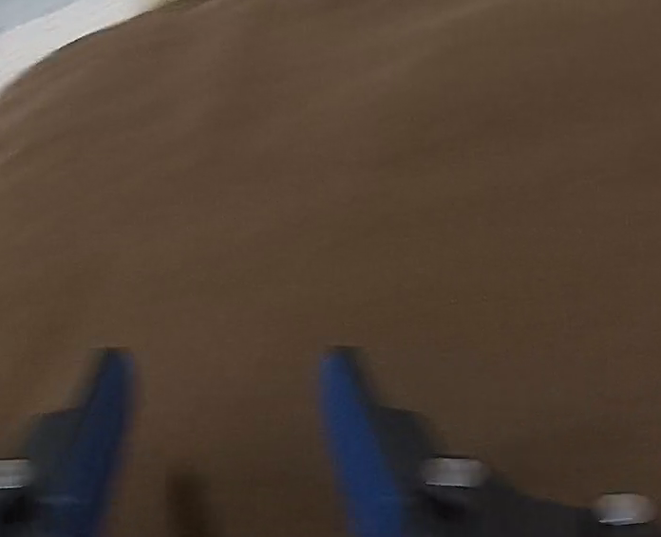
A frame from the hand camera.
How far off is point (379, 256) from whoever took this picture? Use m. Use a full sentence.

From the look of it, point (379, 256) is 0.157 meters from the camera.

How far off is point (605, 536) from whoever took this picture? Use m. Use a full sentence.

From the look of it, point (605, 536) is 0.068 meters from the camera.

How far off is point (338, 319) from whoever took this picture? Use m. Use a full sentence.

From the look of it, point (338, 319) is 0.148 meters from the camera.

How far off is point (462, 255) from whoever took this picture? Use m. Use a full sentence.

From the look of it, point (462, 255) is 0.150 meters from the camera.

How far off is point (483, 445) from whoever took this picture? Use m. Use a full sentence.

From the look of it, point (483, 445) is 0.117 meters from the camera.

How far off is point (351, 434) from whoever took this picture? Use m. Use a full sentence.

From the look of it, point (351, 434) is 0.095 meters from the camera.

